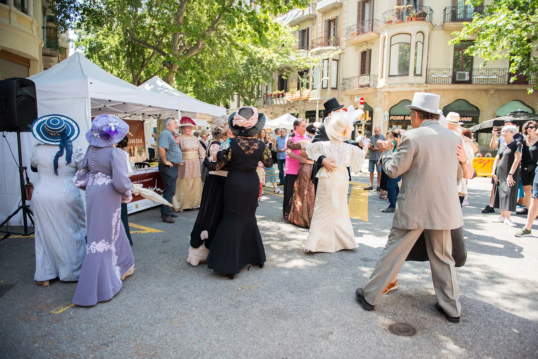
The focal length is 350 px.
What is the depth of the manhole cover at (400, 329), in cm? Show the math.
Edge pixels: (388, 327), (416, 331)
True size ≈ 24.5 cm
Apparent size = sqrt((416 - 388)^2 + (331 - 327)^2) = 28 px
Distance = focal length * true size / apparent size = 350 * 24.5 / 28 = 306.2 cm
